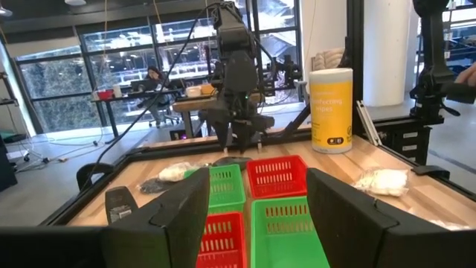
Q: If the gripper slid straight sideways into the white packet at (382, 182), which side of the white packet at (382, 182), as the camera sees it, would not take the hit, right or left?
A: right
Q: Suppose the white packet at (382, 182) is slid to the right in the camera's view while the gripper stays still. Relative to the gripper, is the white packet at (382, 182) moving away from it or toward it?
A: away from it
